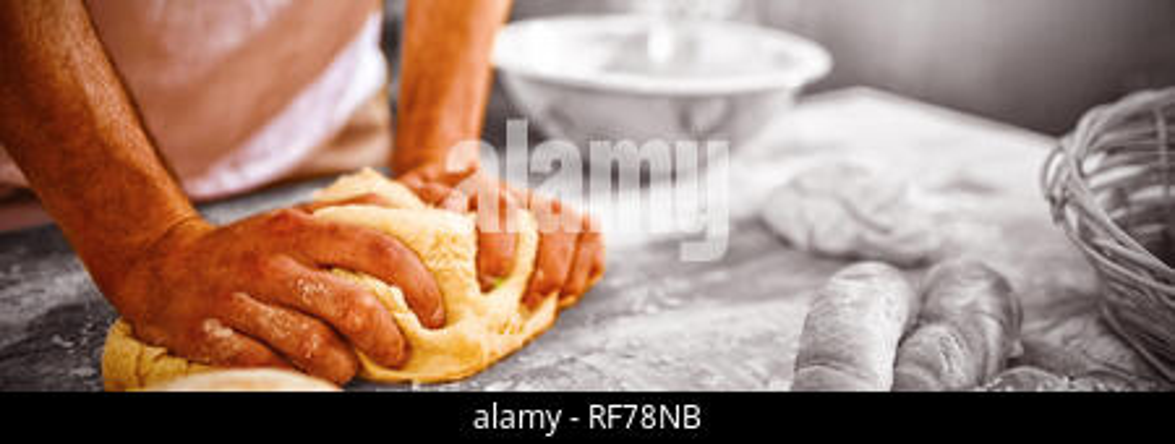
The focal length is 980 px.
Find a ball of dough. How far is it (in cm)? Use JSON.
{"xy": [442, 259], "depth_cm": 57.3}
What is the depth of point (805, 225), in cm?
78.0
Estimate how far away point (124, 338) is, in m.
0.55
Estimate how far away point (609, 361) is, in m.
0.62
